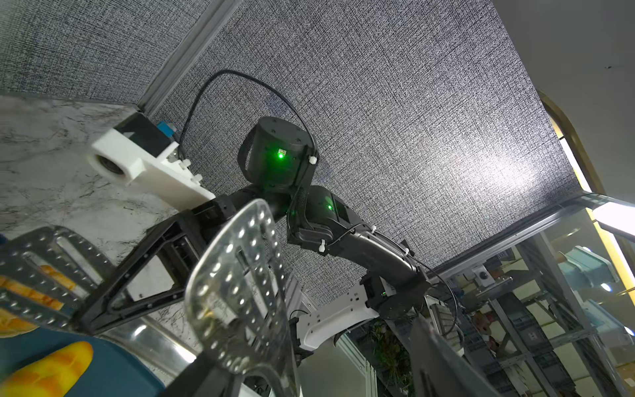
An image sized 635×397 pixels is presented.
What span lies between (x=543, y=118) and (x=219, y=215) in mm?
851

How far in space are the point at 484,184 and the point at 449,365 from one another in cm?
77.5

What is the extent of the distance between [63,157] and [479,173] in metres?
1.027

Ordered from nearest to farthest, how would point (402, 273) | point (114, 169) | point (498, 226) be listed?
point (114, 169), point (402, 273), point (498, 226)

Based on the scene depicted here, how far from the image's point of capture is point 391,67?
616 mm

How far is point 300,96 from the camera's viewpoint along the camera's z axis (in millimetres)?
663

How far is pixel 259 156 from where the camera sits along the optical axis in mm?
214

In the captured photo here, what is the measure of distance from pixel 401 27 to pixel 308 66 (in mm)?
261

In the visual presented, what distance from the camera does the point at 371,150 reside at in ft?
2.263

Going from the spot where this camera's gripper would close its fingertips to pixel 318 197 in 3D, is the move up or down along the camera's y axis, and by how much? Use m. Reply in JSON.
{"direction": "up", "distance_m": 0.057}

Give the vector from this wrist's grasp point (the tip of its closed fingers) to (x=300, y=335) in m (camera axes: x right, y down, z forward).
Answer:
(-0.052, 0.224, 0.396)

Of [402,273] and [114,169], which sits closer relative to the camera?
[114,169]

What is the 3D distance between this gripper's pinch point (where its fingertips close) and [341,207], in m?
0.229

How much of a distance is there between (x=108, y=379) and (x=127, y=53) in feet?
2.140

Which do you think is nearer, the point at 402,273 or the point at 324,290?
the point at 402,273

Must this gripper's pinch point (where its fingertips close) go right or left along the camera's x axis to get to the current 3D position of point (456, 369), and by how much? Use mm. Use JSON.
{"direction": "right", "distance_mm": 39}

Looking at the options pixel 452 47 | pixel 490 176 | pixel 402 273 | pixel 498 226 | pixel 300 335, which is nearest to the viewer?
pixel 402 273

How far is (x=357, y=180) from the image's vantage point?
0.724m

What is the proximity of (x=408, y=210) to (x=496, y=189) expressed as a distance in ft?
0.872

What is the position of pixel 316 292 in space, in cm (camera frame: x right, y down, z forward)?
(-3.0, 33.0, 87.1)

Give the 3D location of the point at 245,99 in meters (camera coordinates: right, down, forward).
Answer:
(-0.240, -0.298, 0.680)

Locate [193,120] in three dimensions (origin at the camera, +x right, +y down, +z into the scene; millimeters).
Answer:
(-422, -250, 714)

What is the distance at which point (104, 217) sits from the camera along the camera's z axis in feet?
1.477

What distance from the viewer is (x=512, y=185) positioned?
2.223 ft

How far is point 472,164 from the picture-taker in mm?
670

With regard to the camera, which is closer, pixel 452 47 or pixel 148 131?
pixel 148 131

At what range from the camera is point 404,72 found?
61.6 centimetres
